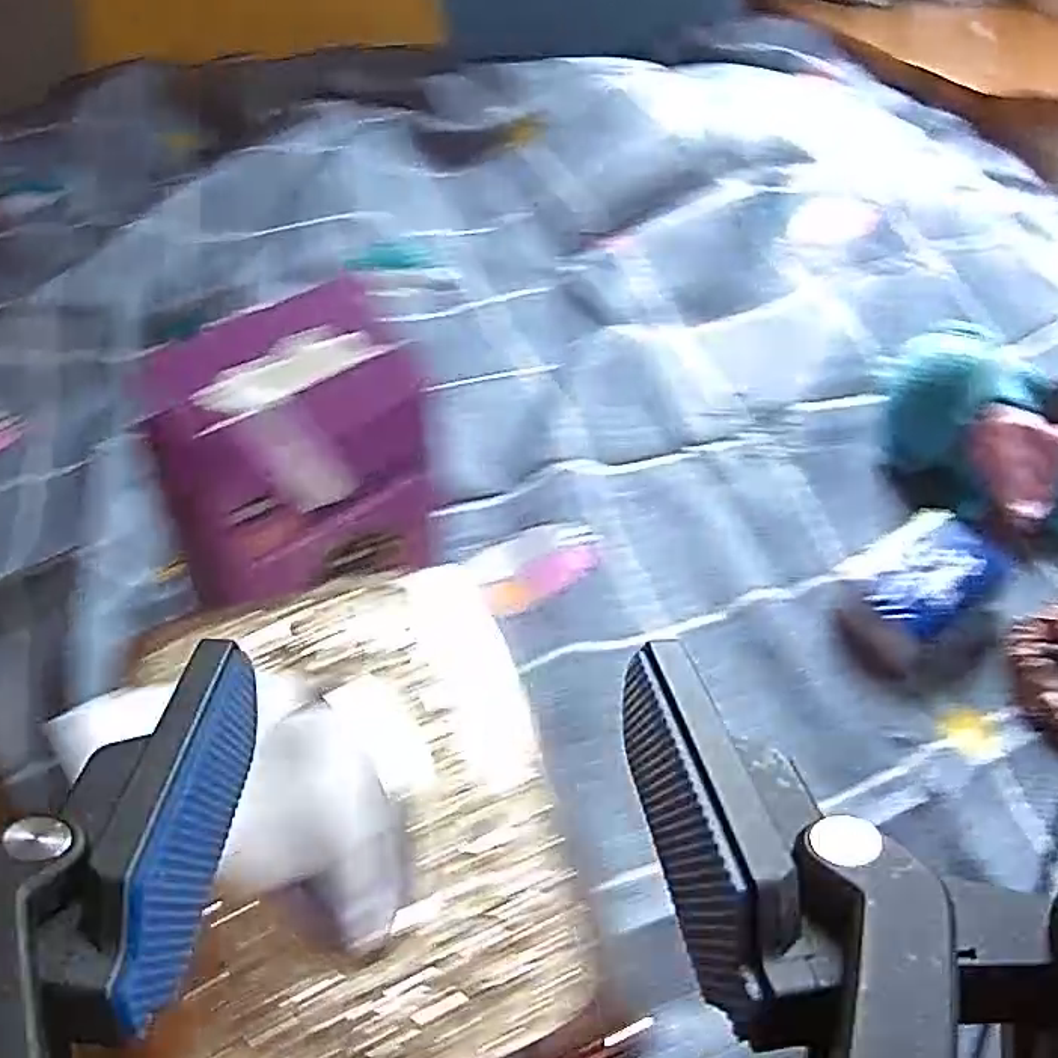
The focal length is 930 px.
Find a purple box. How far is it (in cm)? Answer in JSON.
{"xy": [294, 433], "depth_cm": 30.5}
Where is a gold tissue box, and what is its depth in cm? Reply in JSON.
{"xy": [398, 957], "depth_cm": 18.5}
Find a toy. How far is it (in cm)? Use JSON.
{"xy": [986, 433], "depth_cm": 41.9}
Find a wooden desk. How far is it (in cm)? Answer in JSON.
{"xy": [986, 55], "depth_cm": 99.9}
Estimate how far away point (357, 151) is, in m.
0.77
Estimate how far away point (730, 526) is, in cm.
43.7
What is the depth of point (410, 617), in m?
0.27
